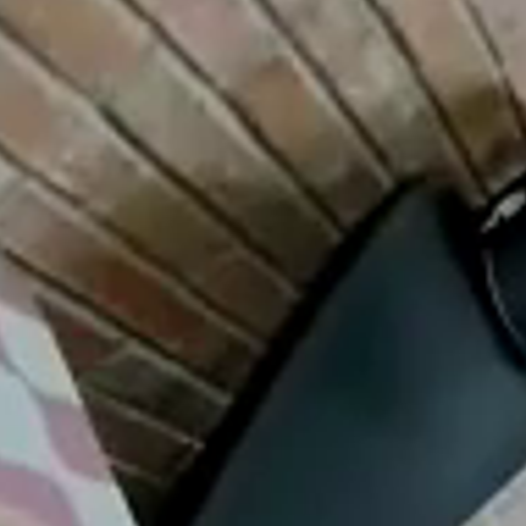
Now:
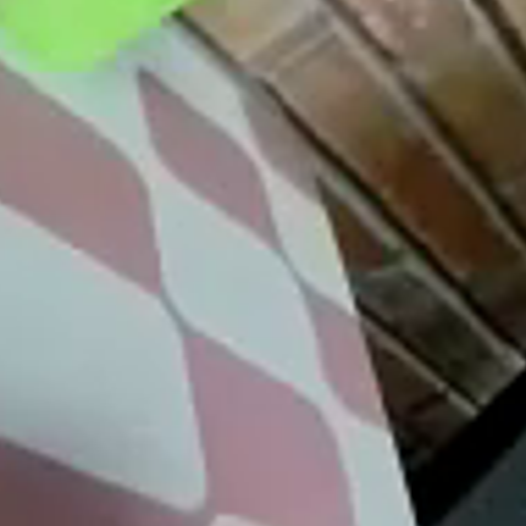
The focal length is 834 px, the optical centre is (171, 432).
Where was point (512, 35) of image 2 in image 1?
[167, 168]
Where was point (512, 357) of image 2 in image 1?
[225, 403]
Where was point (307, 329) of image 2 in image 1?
[38, 421]
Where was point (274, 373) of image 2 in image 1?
[15, 460]
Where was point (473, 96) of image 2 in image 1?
[148, 216]
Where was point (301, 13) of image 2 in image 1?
[1, 181]
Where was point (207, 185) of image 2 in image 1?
out of view
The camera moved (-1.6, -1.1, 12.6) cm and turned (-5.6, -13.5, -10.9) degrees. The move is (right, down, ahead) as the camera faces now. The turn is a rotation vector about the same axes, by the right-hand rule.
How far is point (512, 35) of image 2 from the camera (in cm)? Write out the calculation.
Match in image 1: (167, 168)
Lens distortion: too large to triangulate
Depth ≈ 41.9 cm
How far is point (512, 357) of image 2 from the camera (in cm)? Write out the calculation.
Match in image 1: (225, 403)
Lens distortion: too large to triangulate
Depth ≈ 69.1 cm
